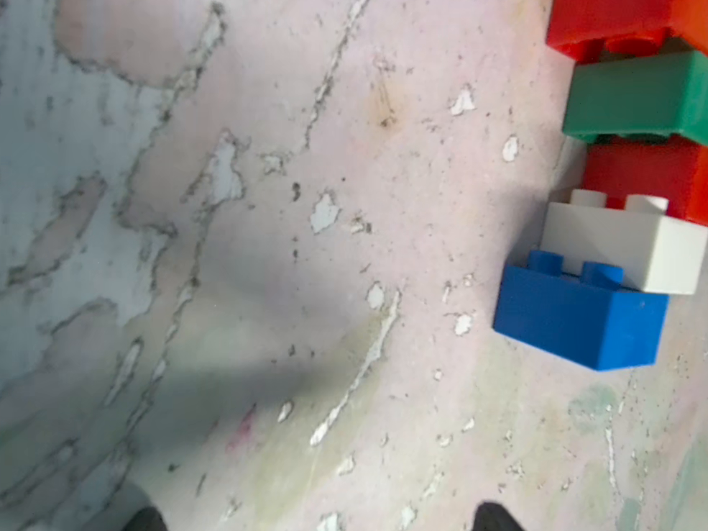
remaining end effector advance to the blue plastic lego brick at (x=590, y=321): 0.041 m.
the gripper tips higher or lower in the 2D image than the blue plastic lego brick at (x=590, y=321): Lower.
